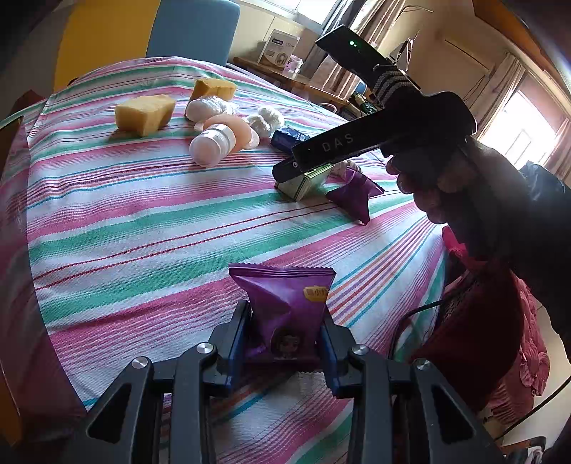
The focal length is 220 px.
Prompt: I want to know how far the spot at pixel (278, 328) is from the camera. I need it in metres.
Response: 0.093 m.

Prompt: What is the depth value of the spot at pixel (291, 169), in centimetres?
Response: 18.6 cm.

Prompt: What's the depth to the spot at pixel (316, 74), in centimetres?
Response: 120.6 cm.

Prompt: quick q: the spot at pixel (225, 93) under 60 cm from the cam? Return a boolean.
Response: True

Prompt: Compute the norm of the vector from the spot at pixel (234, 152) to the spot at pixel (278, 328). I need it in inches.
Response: 7.4 in.

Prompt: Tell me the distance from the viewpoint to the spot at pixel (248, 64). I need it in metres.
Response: 0.821 m.

